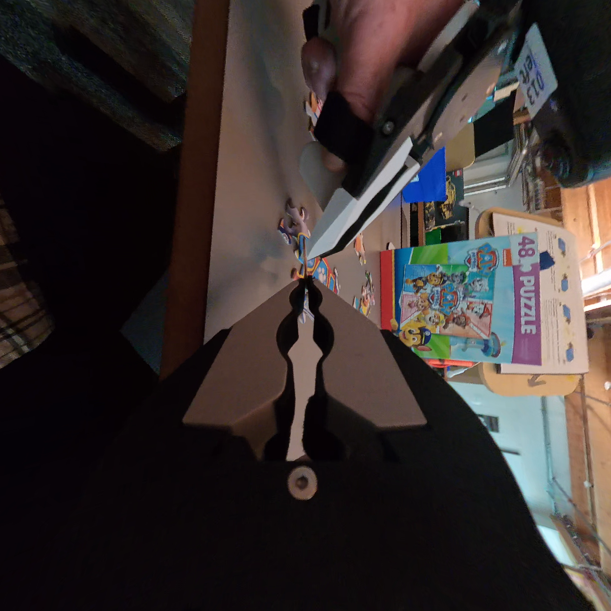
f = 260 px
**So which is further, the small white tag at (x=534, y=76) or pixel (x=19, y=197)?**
Pixel (x=19, y=197), I'd say.

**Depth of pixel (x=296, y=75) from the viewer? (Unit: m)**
I'd say 0.209 m.

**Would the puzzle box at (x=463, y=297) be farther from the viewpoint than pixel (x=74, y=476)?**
Yes

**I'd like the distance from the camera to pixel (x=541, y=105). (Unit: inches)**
Estimated at 5.1 in.

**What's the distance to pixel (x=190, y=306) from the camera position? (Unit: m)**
Approximately 0.127 m.

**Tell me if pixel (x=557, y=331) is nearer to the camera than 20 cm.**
No

